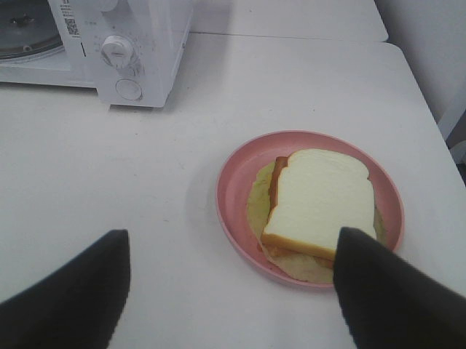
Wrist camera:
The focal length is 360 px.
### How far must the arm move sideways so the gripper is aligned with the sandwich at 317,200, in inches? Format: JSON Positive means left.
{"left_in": -3.7}

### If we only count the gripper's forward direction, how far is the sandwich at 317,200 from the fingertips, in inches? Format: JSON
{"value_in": 9.5}

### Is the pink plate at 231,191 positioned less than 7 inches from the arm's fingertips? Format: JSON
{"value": false}

